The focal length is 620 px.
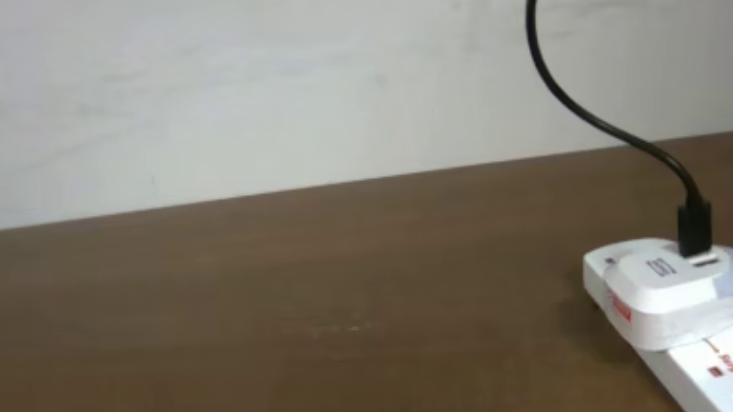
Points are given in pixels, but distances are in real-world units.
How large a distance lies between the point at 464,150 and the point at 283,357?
0.302 meters

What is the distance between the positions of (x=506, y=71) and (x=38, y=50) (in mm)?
454

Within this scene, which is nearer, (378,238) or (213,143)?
(378,238)

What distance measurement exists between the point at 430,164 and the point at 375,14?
0.501 feet

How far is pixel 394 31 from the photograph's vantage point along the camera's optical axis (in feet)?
1.870

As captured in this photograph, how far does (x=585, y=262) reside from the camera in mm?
389

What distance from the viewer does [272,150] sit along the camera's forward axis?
63.6 cm

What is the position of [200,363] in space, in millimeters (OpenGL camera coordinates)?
(-113, -108, -414)

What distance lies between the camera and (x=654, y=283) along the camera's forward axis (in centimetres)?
30.1

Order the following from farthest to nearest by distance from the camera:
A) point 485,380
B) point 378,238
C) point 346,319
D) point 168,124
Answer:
point 168,124, point 378,238, point 346,319, point 485,380

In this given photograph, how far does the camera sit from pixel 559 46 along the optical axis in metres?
0.558

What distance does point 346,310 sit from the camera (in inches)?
17.16

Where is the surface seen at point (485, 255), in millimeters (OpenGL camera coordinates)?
(90, -38, -466)

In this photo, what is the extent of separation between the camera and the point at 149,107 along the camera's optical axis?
24.83 inches

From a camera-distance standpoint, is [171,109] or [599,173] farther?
[171,109]

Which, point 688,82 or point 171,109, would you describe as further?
point 171,109

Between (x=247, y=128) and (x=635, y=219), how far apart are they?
0.372 m

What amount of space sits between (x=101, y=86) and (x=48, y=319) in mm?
245

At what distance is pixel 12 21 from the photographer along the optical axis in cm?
60.8

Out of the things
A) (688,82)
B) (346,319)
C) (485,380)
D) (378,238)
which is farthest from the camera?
(688,82)

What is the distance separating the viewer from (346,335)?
16.14 inches

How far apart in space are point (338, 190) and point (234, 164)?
115 millimetres

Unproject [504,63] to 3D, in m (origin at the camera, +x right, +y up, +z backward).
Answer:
(0.125, 0.129, -0.570)
